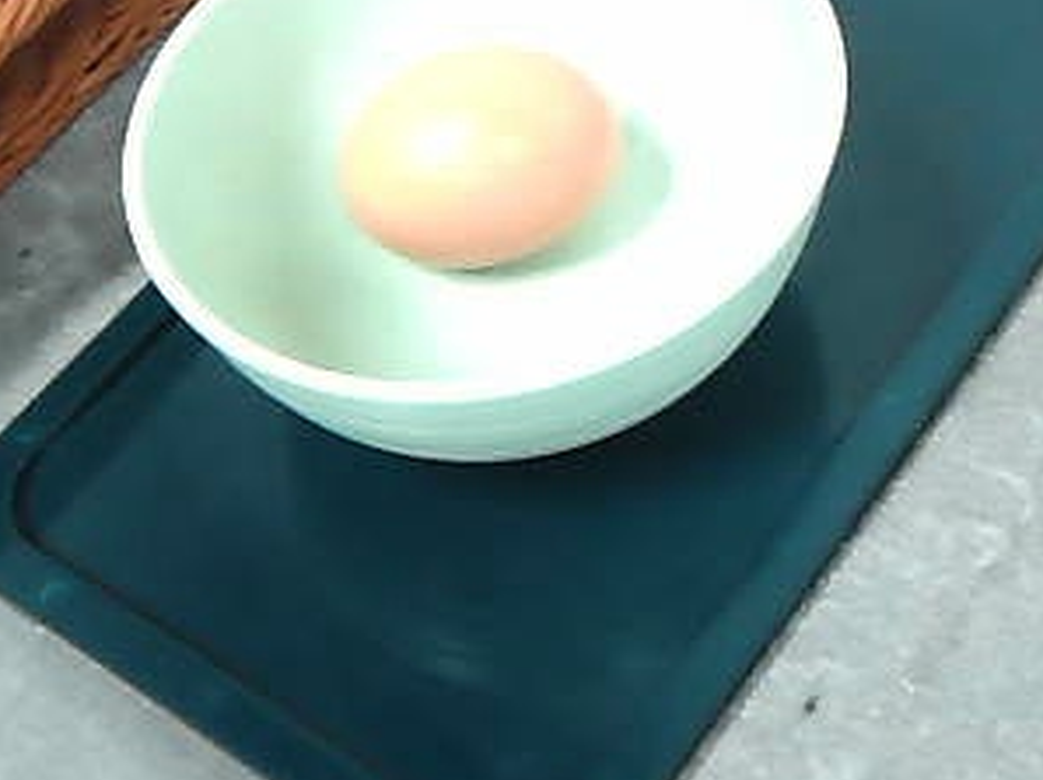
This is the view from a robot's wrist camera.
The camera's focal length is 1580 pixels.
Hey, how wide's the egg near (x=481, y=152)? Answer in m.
~0.052 meters

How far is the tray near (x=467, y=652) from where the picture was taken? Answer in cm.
~30.2 centimeters

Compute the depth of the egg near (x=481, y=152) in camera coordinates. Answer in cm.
~31.2 centimeters

